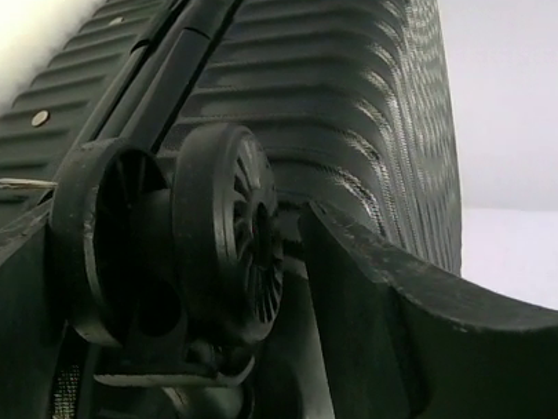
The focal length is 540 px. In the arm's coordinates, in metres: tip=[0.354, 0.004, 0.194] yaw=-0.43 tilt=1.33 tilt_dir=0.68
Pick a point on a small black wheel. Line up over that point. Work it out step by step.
Small black wheel: at (225, 203)
Where the gripper would land: (190, 200)
Error right in the image ≈ -0.027 m (measured parallel to the ground, though from here the point appears right of the landing spot)
Error up in the image ≈ -0.003 m
Image right, in the arm's axes = (cos(yaw), sin(yaw)) = (cos(-0.43), sin(-0.43)) = (0.909, -0.417)
Image up, in the arm's axes = (-sin(yaw), cos(yaw)) = (0.417, 0.909)
Move = error right × image right + error up × image up = -0.027 × (0.909, -0.417) + (-0.003) × (0.417, 0.909) = (-0.026, 0.009) m
Target = tip + move = (0.354, 0.004) + (-0.026, 0.009) = (0.328, 0.013) m
Length of the move = √((-0.026)² + 0.009²) = 0.028 m
Lined up before the move (within 0.02 m)? 0.028 ≥ 0.02, so no
